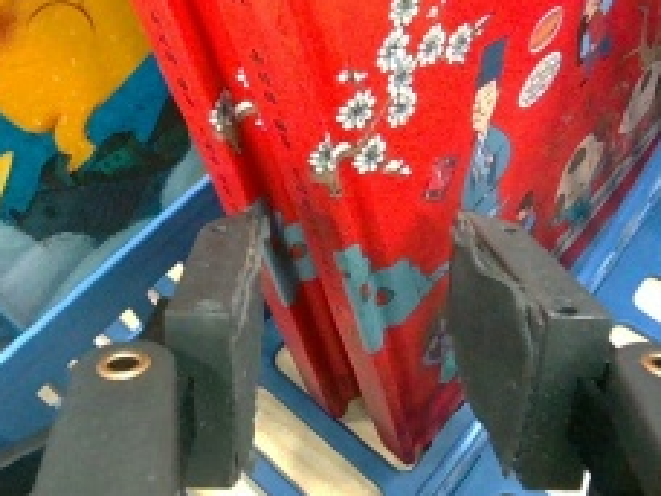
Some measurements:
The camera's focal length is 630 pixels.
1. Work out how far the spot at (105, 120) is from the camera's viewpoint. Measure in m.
0.186 m.
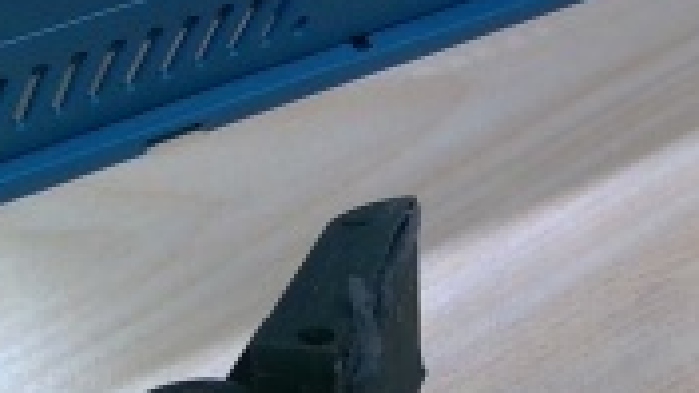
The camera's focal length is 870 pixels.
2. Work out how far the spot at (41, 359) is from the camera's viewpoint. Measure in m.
0.156 m.
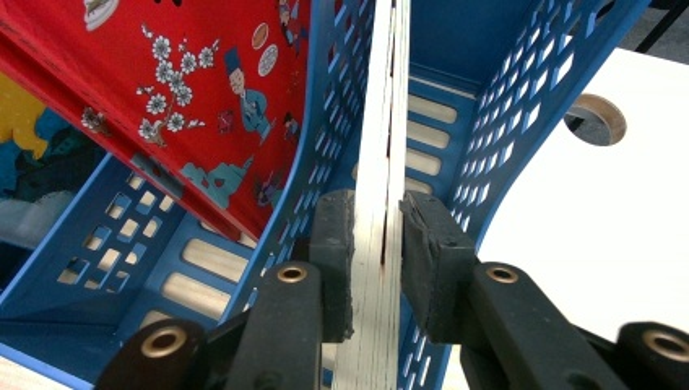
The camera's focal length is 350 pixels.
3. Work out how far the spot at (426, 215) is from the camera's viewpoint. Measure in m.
0.086 m.
